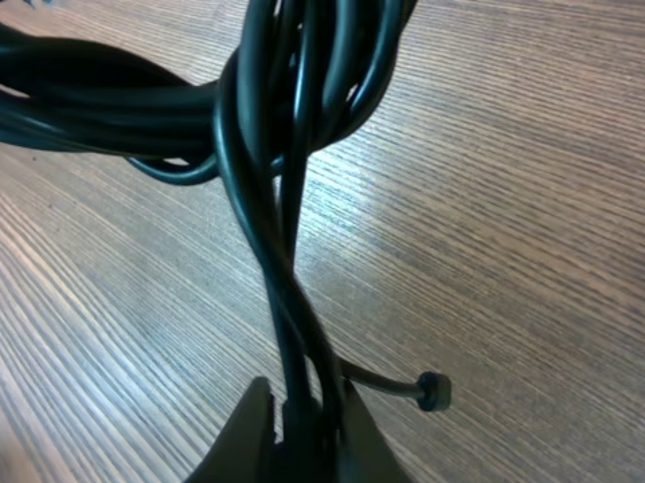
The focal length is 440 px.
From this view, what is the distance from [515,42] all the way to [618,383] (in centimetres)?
14.0

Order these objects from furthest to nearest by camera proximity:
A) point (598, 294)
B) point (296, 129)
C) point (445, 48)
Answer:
1. point (445, 48)
2. point (598, 294)
3. point (296, 129)

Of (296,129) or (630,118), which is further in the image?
(630,118)

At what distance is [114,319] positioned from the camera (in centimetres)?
25.7

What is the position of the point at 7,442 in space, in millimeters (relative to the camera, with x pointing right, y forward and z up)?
(-210, 279, -134)

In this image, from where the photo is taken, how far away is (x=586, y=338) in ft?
0.514

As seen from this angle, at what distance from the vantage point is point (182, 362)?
0.230m

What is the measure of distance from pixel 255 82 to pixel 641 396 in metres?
0.160

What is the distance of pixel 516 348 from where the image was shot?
165 mm

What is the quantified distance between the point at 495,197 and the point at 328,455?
13.4cm

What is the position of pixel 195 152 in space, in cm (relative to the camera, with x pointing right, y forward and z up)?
(-2.3, 7.7, 1.6)

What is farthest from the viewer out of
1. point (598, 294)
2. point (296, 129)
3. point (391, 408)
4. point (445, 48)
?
point (445, 48)

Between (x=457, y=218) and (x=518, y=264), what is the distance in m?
0.030

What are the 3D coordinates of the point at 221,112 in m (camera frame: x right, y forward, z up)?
(-0.016, 0.069, 0.021)

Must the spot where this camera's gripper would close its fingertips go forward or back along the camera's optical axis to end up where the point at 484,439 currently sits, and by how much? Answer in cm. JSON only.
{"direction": "forward", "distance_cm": 6.9}

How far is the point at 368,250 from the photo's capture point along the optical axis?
197mm

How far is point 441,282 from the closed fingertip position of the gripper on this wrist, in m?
0.103

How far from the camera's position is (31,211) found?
316mm

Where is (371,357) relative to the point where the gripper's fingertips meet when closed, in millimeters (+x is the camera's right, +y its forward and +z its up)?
(25, 93, -15)

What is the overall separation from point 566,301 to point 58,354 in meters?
0.287

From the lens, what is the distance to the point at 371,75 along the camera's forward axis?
7.7cm

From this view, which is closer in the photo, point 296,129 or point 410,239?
point 296,129

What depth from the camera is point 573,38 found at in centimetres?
17.8

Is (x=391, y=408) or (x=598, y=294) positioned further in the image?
(x=391, y=408)

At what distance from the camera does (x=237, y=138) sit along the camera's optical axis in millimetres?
69

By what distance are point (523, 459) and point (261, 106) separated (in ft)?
0.513

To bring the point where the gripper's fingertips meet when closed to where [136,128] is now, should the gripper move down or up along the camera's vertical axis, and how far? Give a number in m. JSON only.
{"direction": "up", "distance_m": 0.054}
